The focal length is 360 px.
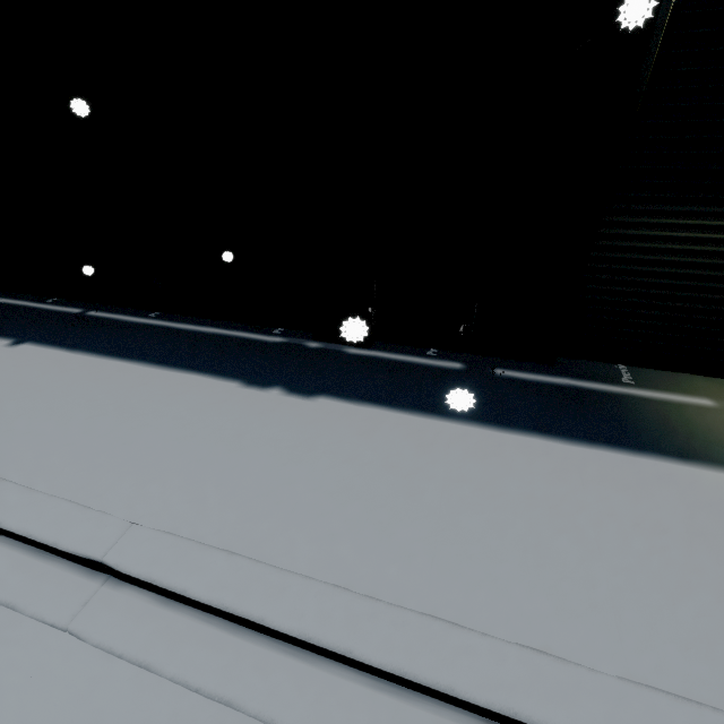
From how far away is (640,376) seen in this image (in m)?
4.83

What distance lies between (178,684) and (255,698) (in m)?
0.56

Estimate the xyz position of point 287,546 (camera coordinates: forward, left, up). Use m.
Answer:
(2.94, 0.60, -1.50)

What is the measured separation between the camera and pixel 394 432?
4.02 metres

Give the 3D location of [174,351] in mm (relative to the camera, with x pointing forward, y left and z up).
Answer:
(5574, 2883, 165)

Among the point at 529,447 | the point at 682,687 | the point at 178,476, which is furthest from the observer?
the point at 529,447

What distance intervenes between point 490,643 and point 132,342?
611 centimetres

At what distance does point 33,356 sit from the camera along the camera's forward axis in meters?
5.50

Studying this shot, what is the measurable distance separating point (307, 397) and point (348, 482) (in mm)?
1421

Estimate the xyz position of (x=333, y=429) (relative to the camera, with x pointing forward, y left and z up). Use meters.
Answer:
(4.06, 0.32, -0.76)

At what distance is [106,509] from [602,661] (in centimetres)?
396

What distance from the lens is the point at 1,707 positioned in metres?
2.35

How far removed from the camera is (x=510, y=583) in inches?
105

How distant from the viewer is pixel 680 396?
446cm

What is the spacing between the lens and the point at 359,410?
434 centimetres

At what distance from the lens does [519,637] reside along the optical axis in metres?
2.39

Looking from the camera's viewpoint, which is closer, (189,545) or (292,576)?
(292,576)

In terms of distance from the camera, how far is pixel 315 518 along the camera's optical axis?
124 inches

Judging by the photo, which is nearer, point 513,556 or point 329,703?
point 329,703

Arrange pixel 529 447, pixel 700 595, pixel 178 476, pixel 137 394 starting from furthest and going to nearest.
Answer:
pixel 137 394 → pixel 529 447 → pixel 178 476 → pixel 700 595

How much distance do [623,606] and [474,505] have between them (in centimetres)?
117

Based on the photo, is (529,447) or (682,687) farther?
(529,447)

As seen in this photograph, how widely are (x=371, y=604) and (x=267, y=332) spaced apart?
446 centimetres
